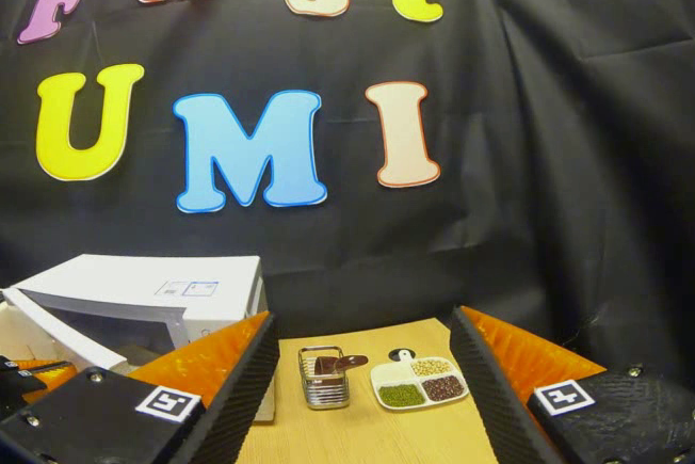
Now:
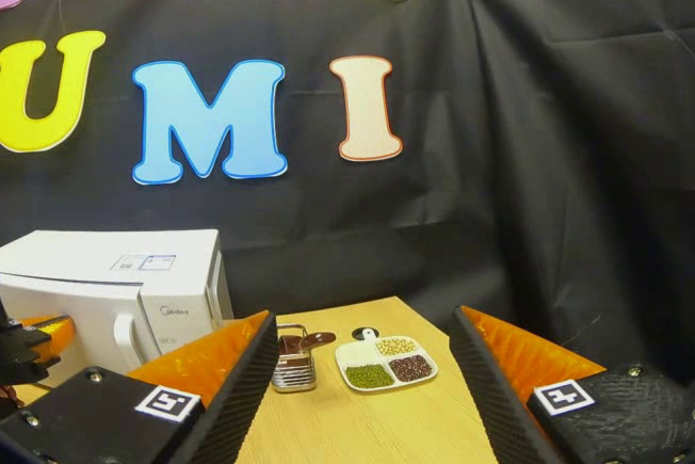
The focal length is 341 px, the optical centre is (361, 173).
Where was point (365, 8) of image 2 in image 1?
[396, 31]
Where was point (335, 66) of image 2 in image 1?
[370, 93]
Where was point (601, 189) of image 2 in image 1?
[638, 206]
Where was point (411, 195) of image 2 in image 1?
[451, 219]
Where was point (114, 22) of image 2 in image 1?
[150, 54]
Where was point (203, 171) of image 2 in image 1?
[245, 199]
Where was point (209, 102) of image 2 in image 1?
[249, 133]
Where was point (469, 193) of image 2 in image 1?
[508, 215]
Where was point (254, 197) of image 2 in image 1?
[295, 224]
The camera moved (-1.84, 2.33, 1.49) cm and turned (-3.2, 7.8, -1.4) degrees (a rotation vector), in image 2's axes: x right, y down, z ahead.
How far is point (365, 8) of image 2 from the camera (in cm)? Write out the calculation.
Same point in image 1: (396, 31)
Lens distortion: too large to triangulate
Estimated depth ≈ 85.2 cm
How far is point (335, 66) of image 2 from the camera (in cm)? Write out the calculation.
Same point in image 1: (370, 93)
Lens distortion: too large to triangulate
Estimated depth ≈ 81.1 cm
